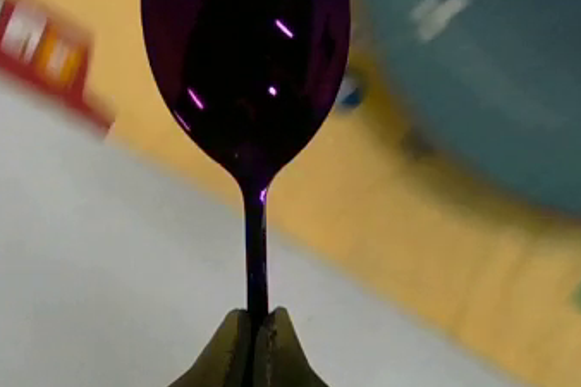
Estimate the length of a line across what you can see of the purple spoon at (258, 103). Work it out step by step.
Physical size ≈ 3.1 cm
Edge pixels: (165, 103), (332, 103)
Size in pixels = 332 − 165 = 167 px
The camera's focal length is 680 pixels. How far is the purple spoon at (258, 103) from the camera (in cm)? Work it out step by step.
Distance from the camera = focal length × physical size / size in pixels = 680 × 3.1 / 167 = 12.6 cm
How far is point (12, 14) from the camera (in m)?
0.323
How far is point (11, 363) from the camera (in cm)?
32.0
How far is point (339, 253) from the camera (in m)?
0.293
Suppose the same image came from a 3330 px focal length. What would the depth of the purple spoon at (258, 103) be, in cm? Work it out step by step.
Distance from the camera = focal length × physical size / size in pixels = 3330 × 3.1 / 167 = 61.8 cm
